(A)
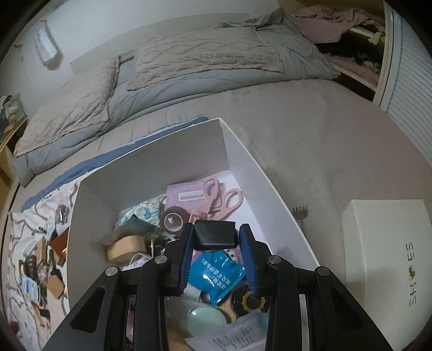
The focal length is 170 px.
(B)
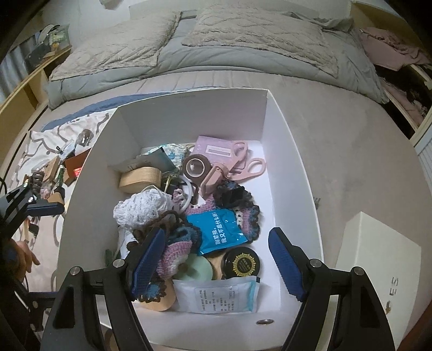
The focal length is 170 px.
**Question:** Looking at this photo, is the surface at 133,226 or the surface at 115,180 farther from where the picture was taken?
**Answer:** surface at 115,180

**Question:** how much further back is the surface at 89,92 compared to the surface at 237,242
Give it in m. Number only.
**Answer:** 0.329

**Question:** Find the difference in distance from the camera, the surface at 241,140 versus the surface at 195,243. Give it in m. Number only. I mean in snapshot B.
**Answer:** 0.119

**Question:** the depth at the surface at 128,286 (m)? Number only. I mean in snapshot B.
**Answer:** 0.058

